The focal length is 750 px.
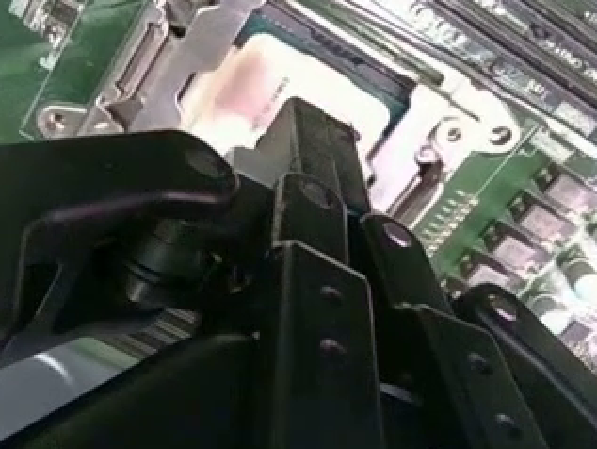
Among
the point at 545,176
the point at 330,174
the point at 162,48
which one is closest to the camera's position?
the point at 330,174

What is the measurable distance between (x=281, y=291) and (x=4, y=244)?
0.106 feet

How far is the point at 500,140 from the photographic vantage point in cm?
19.1

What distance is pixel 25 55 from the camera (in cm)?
17.5

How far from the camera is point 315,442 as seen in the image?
0.231ft

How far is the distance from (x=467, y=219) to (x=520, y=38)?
5.1cm

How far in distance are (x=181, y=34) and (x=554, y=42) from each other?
0.088 metres

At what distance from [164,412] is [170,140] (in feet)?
0.165

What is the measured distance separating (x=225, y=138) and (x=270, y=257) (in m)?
0.083

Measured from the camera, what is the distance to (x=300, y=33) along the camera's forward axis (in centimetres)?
16.9

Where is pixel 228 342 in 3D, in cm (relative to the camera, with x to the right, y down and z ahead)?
(-0.8, 1.4, 8.7)

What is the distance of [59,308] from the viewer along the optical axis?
0.326ft

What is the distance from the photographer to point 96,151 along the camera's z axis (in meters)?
0.100

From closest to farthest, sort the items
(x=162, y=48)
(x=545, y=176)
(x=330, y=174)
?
(x=330, y=174) → (x=162, y=48) → (x=545, y=176)

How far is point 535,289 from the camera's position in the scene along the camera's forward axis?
0.212 m

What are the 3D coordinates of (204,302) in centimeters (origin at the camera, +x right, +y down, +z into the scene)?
(-1.4, 1.2, 11.3)

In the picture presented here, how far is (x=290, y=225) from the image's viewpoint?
0.366 feet

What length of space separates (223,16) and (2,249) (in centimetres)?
10.2

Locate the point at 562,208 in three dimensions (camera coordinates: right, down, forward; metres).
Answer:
(0.067, -0.004, 0.194)

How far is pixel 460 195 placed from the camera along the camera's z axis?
0.651ft

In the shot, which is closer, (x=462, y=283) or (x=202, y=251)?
(x=202, y=251)

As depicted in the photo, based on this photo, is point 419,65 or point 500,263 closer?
point 419,65
